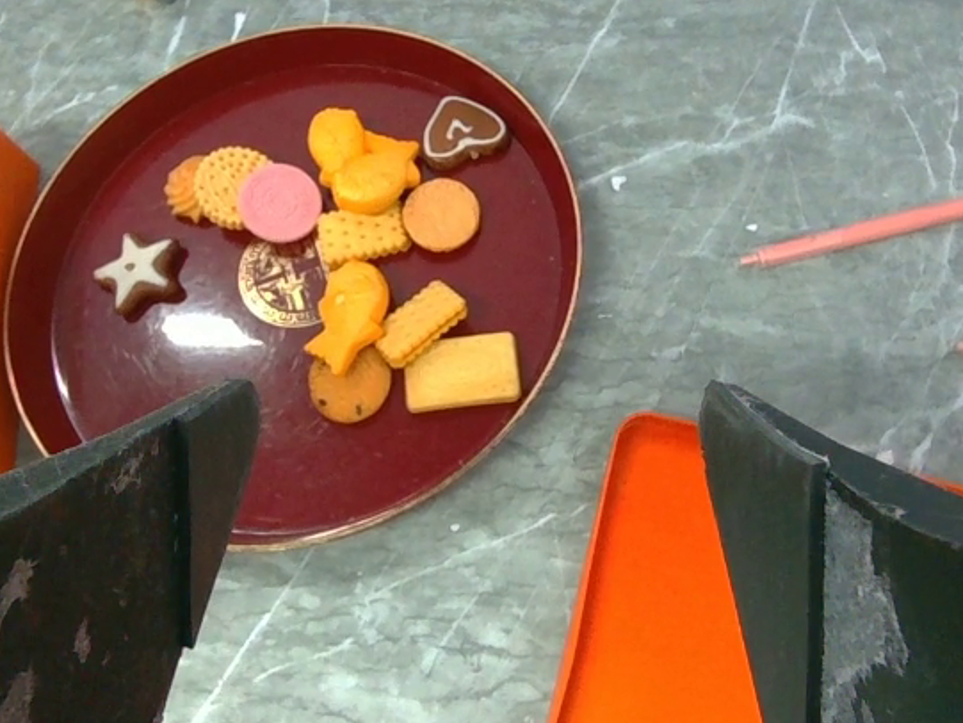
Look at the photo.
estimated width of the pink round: 4.3cm
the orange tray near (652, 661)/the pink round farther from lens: the pink round
